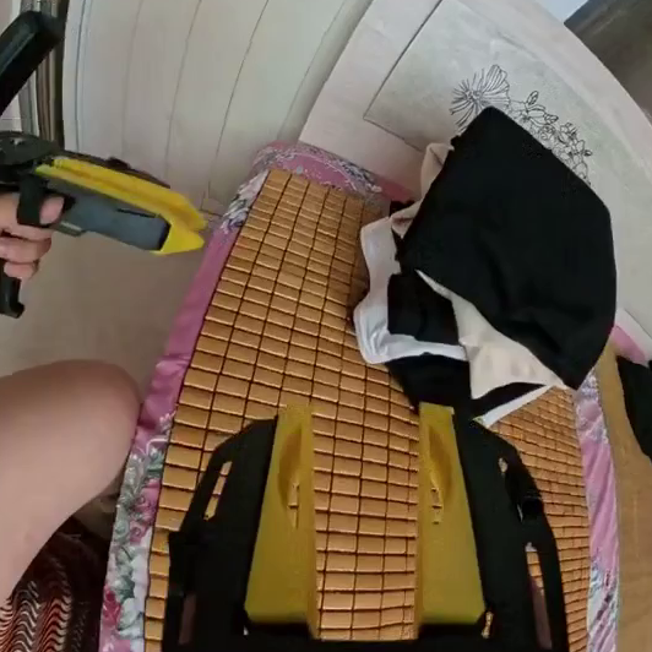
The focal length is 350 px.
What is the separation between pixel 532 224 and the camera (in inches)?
15.10

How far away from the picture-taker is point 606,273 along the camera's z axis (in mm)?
376

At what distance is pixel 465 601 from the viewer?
0.047 m

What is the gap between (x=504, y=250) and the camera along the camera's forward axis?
0.371m

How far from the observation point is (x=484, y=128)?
1.287ft

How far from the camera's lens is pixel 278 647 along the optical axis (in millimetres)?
39
